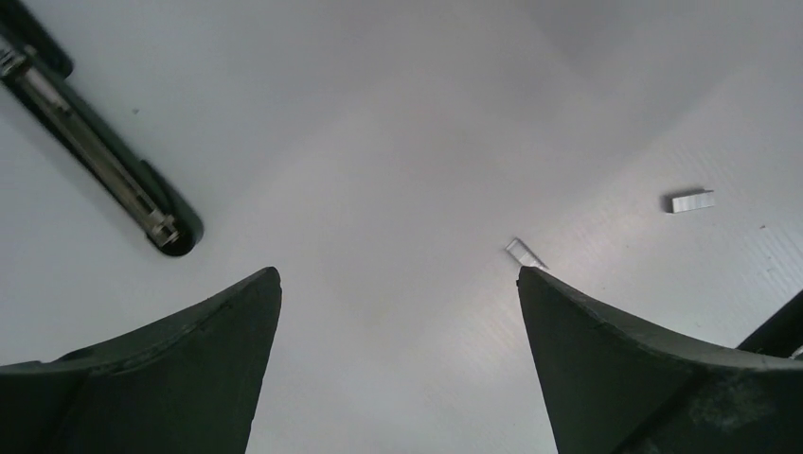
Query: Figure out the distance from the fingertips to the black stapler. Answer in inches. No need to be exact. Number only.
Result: 10
